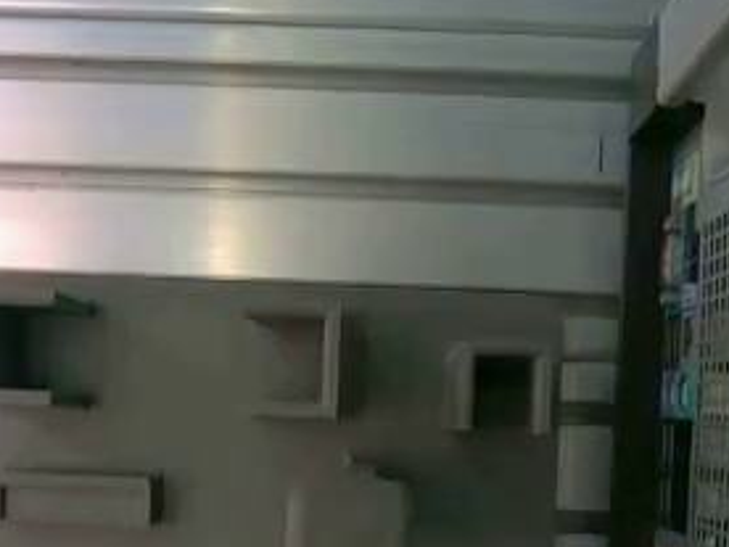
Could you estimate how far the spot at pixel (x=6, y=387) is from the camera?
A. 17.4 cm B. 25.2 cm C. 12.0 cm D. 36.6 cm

D. 36.6 cm

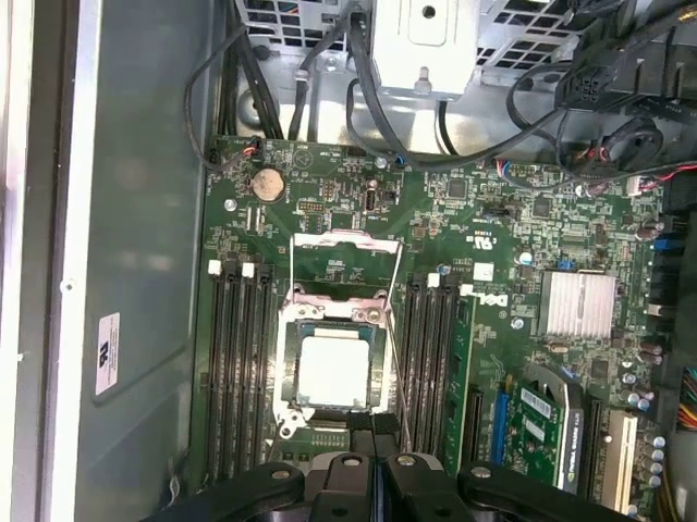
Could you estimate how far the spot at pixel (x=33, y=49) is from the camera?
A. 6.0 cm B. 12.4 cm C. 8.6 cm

B. 12.4 cm

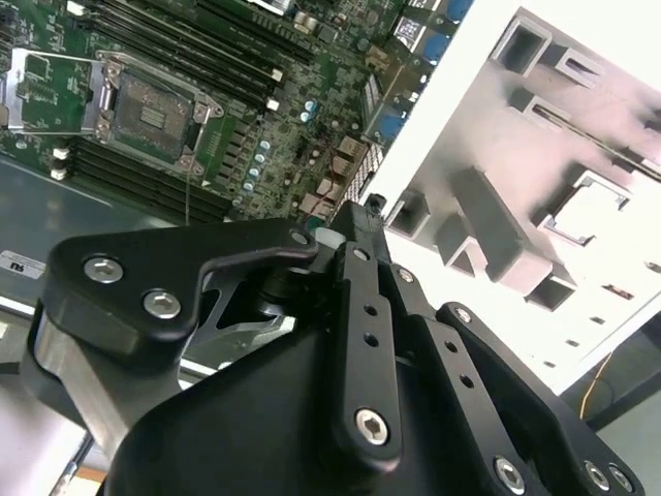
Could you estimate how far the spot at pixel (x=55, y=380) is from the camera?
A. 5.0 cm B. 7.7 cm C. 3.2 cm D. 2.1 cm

B. 7.7 cm

